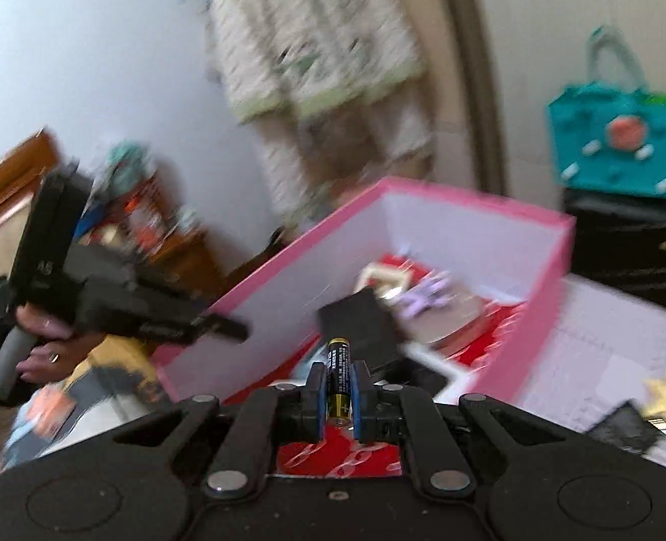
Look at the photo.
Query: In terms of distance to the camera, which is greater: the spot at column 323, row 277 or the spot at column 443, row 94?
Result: Farther: the spot at column 443, row 94
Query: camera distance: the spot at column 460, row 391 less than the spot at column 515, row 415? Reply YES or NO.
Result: NO
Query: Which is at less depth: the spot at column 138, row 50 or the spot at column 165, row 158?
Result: The closer one is the spot at column 138, row 50.
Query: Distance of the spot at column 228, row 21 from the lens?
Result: Roughly 76.0 cm.
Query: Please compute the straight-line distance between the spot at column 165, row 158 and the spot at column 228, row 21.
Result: 73.0 cm or so.
